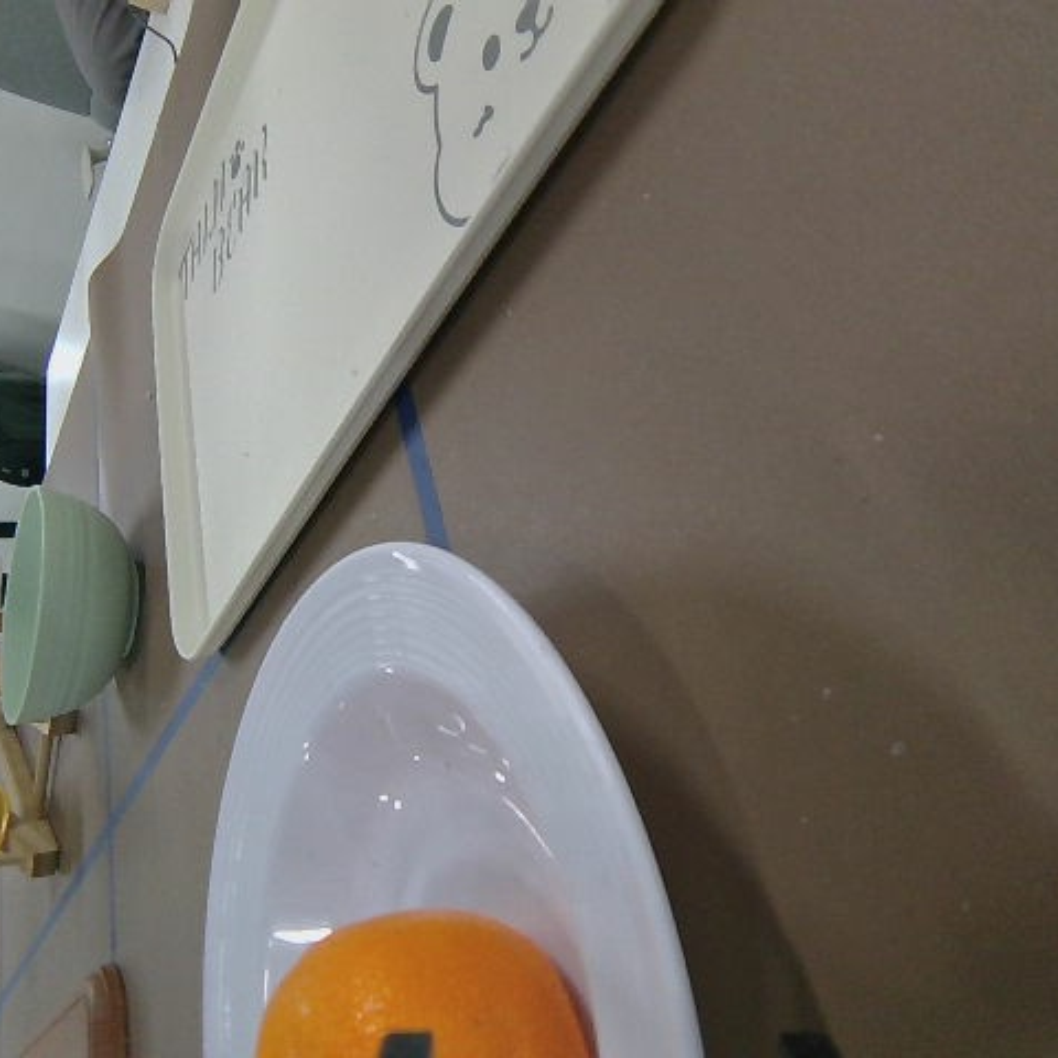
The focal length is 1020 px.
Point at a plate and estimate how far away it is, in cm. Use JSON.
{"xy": [422, 761], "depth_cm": 25.6}
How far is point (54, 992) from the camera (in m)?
0.667
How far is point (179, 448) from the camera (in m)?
0.509
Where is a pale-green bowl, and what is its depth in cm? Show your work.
Location: (76, 585)
Edge pixels: (70, 497), (70, 710)
Size in the image = 710 - 497 = 213 px
Real size ≈ 11.7 cm
Depth = focal length · real size / size in the image = 1020 · 11.7 / 213 = 56.0 cm
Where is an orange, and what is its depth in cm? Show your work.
Location: (452, 981)
Edge pixels: (281, 984), (565, 984)
Size in the image = 565 - 281 = 284 px
Real size ≈ 5.7 cm
Depth = focal length · real size / size in the image = 1020 · 5.7 / 284 = 20.5 cm
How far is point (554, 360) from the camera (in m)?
0.250
